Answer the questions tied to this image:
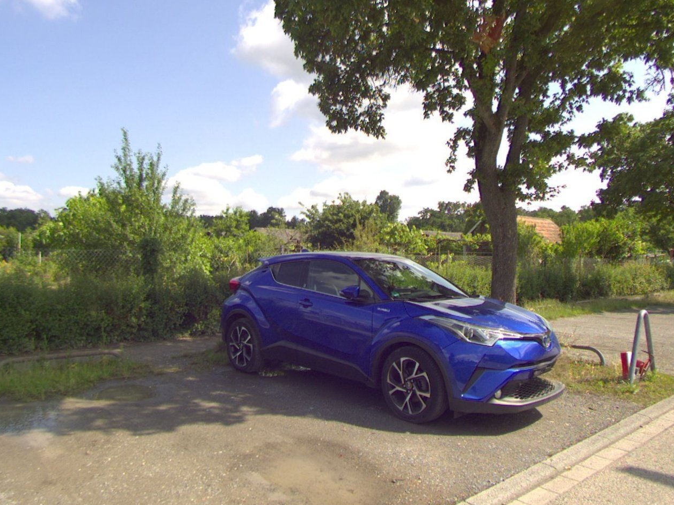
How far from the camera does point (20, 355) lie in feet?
23.7

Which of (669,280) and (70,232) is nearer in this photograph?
(70,232)

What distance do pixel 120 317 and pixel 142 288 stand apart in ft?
2.22

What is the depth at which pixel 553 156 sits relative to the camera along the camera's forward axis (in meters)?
7.70

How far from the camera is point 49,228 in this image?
1359 centimetres

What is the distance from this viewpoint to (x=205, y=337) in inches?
364

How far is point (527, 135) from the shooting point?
339 inches

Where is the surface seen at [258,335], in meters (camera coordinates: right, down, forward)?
(-0.99, 0.99, 6.54)

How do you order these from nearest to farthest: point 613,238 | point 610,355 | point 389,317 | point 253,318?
point 389,317 < point 253,318 < point 610,355 < point 613,238

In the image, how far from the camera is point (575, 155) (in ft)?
25.4

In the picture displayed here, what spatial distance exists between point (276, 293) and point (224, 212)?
3261 cm

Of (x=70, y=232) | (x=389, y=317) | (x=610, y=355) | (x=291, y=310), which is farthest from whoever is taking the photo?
(x=70, y=232)

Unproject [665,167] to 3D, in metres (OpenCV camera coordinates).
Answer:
(9.89, -2.47, 17.09)

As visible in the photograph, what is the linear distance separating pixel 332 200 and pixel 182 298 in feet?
62.0

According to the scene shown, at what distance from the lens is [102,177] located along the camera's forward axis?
12.9 metres

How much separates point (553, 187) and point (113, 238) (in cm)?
993

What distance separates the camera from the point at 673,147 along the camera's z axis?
1703 centimetres

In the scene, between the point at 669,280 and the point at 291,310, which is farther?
the point at 669,280

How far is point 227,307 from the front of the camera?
274 inches

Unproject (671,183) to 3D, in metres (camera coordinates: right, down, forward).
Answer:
(10.53, -2.09, 17.88)

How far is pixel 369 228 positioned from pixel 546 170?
18.1m

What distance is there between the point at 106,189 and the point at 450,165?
9613 mm

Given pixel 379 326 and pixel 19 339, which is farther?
pixel 19 339
